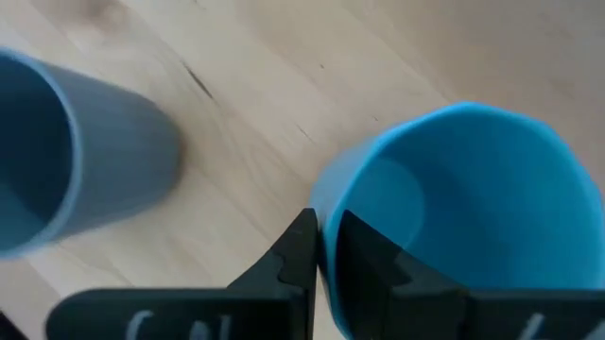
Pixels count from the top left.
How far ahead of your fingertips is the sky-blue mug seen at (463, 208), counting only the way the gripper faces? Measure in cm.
3.0 cm
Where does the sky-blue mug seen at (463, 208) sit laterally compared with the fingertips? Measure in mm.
right: 64 mm
